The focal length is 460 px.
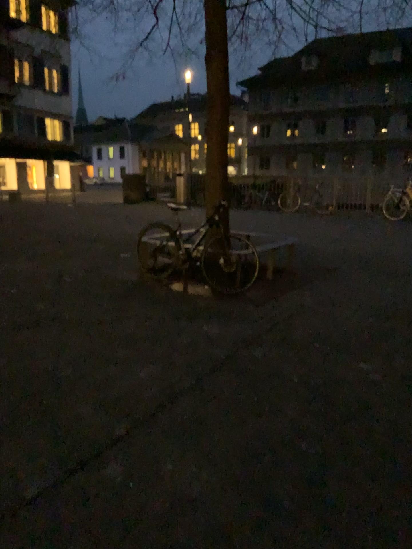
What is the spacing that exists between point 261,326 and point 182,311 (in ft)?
2.62

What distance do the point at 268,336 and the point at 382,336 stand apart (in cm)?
97

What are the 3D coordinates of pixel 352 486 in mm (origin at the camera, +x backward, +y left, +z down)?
(-1959, -628, 935)

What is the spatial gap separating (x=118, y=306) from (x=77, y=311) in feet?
1.27

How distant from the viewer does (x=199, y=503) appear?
183cm

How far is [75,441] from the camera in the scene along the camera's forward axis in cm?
223

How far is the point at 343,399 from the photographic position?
2756 mm

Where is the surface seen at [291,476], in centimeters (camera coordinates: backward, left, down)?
(-202, -38, 92)

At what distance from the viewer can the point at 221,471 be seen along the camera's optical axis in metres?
2.03

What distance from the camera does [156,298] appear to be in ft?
15.7

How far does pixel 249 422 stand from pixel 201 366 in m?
0.77

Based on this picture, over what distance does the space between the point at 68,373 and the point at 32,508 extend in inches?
48.8

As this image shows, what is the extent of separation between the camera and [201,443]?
2248 mm

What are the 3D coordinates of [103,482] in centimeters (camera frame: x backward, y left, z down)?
(-195, 43, 91)

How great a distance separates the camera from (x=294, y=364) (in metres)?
3.25

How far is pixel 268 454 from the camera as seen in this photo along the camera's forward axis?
2.17m

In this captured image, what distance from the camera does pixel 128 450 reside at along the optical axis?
2174 mm

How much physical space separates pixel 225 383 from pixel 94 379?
0.83 metres
